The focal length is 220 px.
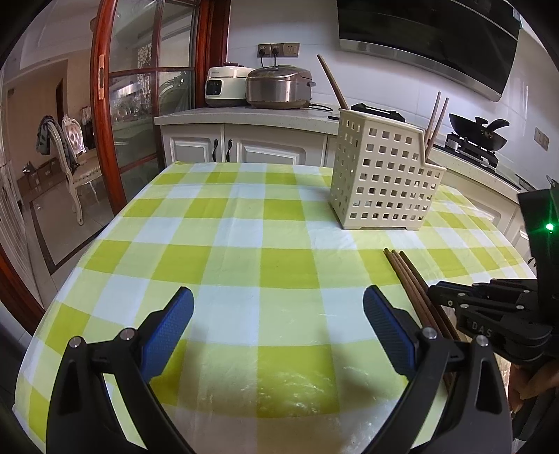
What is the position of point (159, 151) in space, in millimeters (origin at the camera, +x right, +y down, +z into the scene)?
(-699, -458, 1066)

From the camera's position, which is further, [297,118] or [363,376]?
[297,118]

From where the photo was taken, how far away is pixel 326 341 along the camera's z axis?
152 millimetres

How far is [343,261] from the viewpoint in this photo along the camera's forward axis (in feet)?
0.746

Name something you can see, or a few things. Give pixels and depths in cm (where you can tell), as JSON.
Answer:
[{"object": "chair", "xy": [86, 167]}, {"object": "holder", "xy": [384, 175], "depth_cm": 22.9}, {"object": "chopsticks", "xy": [412, 279], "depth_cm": 20.1}, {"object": "kitchen counter", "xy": [245, 114], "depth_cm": 63.7}, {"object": "black wok", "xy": [479, 131]}]

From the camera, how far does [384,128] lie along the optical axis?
7.64 inches

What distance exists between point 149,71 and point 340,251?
1.246 meters

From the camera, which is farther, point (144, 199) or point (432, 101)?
point (432, 101)

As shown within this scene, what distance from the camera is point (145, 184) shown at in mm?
1040

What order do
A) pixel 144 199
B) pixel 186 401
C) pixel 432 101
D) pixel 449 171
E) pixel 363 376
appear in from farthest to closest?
pixel 432 101 > pixel 449 171 > pixel 144 199 > pixel 363 376 > pixel 186 401

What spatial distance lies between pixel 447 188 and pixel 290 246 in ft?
1.784

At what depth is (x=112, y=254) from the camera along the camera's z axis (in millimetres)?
210

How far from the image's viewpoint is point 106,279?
17.8 cm

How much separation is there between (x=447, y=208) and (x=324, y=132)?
1.290 feet

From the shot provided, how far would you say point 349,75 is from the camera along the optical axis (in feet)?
2.881

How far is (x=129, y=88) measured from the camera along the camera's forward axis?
2.260 feet

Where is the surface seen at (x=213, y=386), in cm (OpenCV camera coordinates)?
(-4.5, 10.9, 11.6)

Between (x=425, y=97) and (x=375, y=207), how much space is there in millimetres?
1047
